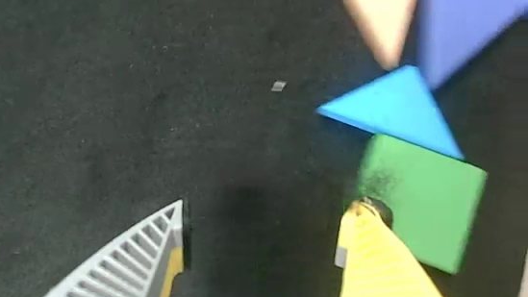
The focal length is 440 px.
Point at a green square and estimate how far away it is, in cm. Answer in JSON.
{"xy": [426, 198], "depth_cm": 13.6}
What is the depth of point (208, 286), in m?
0.14
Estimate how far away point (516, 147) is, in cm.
14.5
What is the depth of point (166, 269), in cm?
10.7
